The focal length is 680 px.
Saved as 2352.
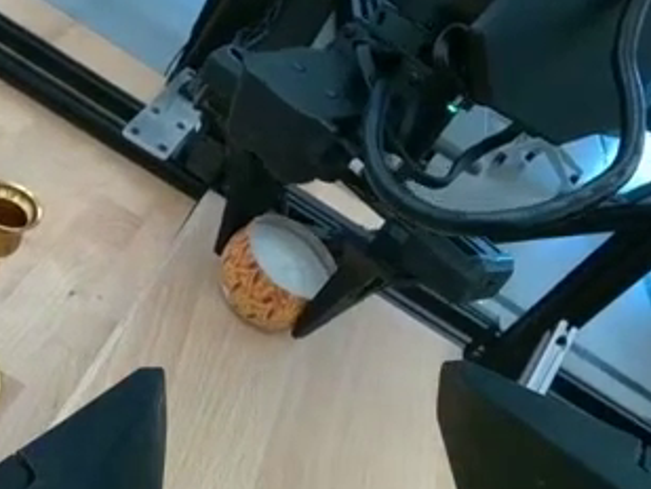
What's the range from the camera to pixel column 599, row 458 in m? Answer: 0.075 m
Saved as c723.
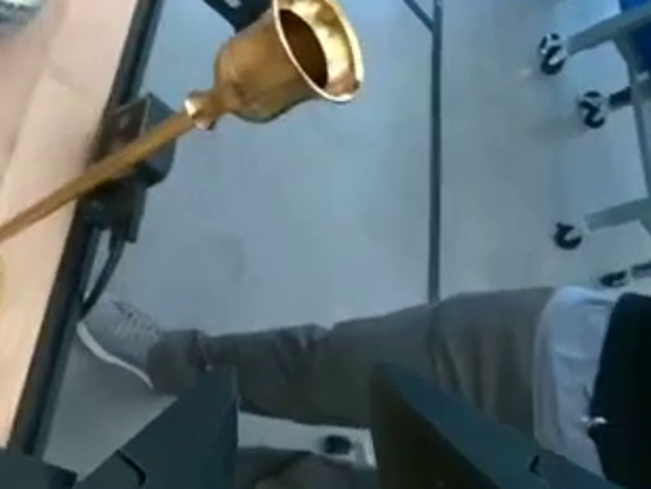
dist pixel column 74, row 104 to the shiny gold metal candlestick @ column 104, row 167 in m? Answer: 0.208 m
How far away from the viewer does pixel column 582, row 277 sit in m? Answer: 3.560 m
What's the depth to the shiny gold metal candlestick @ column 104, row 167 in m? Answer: 0.217 m
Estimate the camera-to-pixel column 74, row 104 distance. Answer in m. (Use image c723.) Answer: 0.399 m
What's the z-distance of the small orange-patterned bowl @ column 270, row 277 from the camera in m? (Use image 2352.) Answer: 0.344 m
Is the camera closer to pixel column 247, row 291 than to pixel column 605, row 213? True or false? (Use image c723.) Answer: true
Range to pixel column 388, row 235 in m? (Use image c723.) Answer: 2.292 m
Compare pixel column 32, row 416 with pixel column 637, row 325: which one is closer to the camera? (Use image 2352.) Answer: pixel column 32, row 416
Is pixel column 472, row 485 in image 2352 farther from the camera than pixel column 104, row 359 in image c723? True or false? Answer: false
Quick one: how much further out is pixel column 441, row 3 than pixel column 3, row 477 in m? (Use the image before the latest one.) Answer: 0.206 m
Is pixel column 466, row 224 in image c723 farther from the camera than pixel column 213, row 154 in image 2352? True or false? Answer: true
